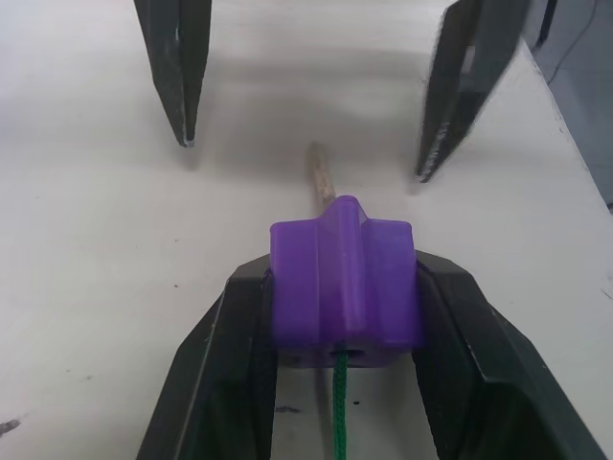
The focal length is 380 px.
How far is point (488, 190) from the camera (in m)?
0.12
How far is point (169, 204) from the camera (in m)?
0.11
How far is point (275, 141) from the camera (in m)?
0.13
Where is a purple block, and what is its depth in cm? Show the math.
Position in the image: (343, 265)
Edge pixels: (343, 196), (348, 350)
Span in the image = √((348 - 343)² + (350 - 196)²) = 154 px
Real span ≈ 3.1 cm
Distance = focal length × real span / span in the image = 380 × 3.1 / 154 = 7.6 cm
